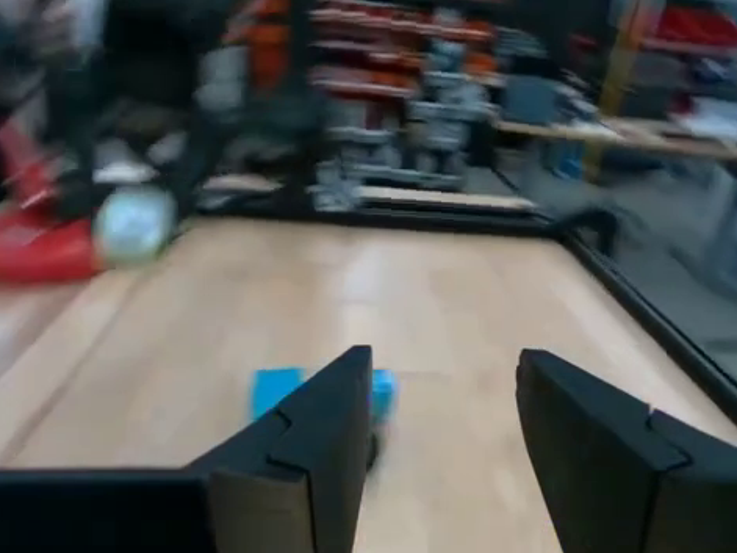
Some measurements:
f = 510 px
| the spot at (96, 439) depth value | 32.2 cm |
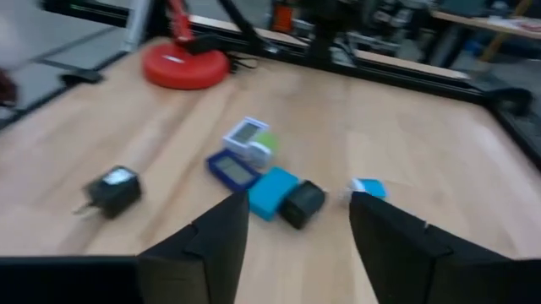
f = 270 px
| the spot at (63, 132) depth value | 33.4 cm |
